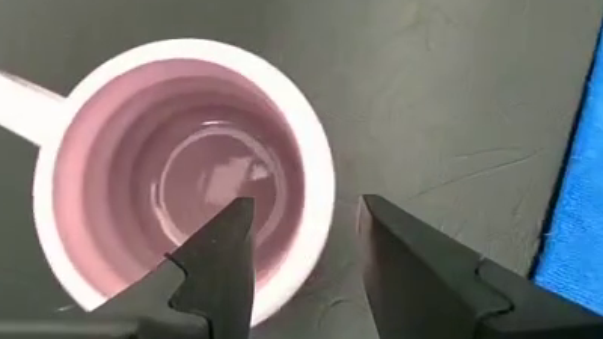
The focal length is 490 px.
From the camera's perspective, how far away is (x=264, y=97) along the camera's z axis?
0.14 m

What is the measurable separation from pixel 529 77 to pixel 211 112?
162 millimetres

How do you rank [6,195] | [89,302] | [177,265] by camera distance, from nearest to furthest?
[177,265] → [89,302] → [6,195]

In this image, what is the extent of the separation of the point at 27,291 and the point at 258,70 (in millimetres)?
179

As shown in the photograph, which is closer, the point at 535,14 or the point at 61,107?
the point at 61,107

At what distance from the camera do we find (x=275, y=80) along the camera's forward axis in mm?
133

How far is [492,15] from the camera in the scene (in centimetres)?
24.6

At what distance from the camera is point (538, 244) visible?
0.24 m

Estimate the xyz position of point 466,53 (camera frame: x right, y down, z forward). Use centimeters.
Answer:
(8.1, -5.7, 24.5)

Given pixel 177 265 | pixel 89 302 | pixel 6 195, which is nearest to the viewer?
pixel 177 265

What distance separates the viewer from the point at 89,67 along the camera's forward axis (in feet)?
0.78

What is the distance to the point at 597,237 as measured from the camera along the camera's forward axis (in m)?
0.23

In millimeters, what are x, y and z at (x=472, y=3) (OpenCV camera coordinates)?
(85, -83, 246)

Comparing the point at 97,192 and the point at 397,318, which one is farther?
the point at 97,192

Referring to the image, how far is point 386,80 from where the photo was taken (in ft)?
0.80

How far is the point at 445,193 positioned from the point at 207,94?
134mm

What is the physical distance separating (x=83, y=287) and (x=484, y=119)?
0.19 meters

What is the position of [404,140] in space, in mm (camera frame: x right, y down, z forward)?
(49, -14, 241)

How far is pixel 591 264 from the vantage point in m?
0.23

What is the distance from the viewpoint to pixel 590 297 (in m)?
0.23

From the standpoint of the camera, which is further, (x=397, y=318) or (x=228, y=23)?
(x=228, y=23)

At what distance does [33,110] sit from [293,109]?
77 millimetres

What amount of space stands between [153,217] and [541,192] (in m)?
0.18
